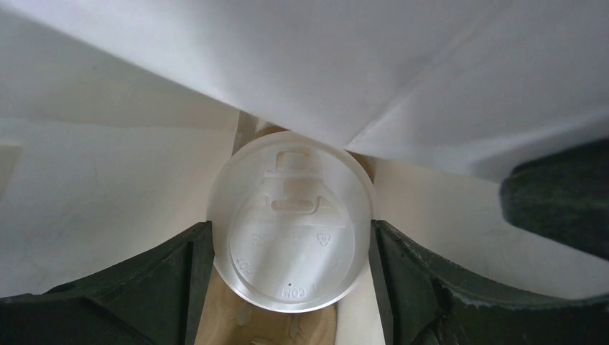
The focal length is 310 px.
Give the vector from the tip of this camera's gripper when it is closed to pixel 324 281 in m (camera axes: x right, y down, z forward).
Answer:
(0.015, 0.027, 0.002)

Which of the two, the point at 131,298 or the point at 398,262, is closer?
the point at 131,298

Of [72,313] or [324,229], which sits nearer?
[72,313]

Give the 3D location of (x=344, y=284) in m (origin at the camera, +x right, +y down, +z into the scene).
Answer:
(0.017, 0.053, 0.150)

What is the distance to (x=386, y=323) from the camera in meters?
0.12

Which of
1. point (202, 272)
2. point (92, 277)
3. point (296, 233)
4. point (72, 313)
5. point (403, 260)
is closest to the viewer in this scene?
point (72, 313)

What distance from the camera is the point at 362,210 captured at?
14.4 cm

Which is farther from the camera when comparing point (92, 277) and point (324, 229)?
point (324, 229)

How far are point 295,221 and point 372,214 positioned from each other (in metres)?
0.04

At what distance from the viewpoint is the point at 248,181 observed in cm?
14.0

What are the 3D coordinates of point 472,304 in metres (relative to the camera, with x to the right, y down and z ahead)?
(0.031, 0.024, 0.057)

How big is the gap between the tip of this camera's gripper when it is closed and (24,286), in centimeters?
16.1

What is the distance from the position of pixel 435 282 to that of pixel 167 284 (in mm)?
77

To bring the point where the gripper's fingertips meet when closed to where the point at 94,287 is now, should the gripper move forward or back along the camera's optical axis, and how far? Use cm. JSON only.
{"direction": "back", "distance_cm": 7.8}

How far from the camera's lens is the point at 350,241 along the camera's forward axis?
146 mm

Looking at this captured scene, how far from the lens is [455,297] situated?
64 mm

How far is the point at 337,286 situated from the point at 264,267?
0.121 feet

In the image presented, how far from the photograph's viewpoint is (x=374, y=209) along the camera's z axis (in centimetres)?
14.6

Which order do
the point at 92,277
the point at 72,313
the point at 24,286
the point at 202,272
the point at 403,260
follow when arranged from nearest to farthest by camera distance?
the point at 72,313 < the point at 92,277 < the point at 403,260 < the point at 202,272 < the point at 24,286

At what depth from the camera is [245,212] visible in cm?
14.3

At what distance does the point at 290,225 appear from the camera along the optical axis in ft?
0.48

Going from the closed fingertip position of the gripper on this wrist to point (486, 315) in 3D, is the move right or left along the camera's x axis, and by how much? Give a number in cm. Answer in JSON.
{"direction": "right", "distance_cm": 3.9}

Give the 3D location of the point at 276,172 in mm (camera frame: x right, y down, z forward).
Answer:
(-15, -2, 141)

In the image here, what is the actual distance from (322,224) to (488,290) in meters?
0.08

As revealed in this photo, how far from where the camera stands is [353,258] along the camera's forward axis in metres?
0.15

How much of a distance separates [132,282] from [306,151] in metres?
0.09

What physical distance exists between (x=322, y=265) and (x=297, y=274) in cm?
1.3
